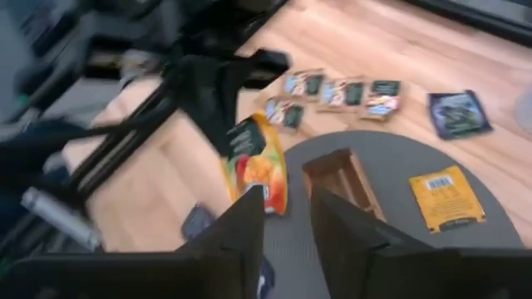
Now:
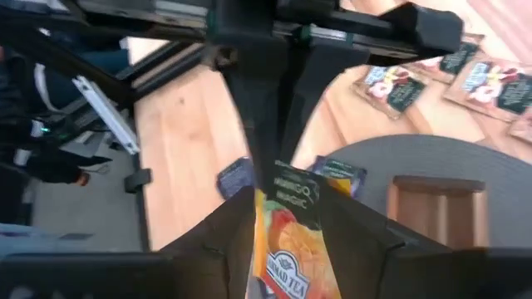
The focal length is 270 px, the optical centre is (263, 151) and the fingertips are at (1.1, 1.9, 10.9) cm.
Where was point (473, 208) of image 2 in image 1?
[354, 167]
